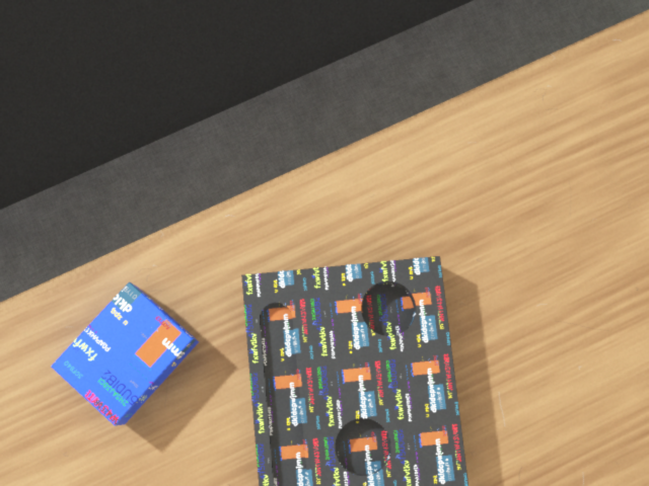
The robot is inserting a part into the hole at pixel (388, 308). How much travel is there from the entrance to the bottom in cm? Approximately 1.8 centimeters.
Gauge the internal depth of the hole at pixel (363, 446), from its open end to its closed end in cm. Approximately 1.4 centimeters.
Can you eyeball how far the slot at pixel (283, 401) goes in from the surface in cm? Approximately 0.8 centimeters.
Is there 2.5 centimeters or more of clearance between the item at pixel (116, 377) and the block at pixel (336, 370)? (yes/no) Yes.
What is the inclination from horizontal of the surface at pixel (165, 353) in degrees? Approximately 0 deg.
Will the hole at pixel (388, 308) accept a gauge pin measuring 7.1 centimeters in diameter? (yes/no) No.
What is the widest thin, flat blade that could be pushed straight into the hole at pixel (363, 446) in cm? Approximately 4.4 centimeters.
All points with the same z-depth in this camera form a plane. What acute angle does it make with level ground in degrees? Approximately 10 deg.
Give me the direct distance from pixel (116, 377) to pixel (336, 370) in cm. Approximately 17.3 centimeters.
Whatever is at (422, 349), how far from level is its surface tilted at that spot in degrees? Approximately 0 deg.
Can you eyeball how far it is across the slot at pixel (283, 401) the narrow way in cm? Approximately 2.6 centimeters.
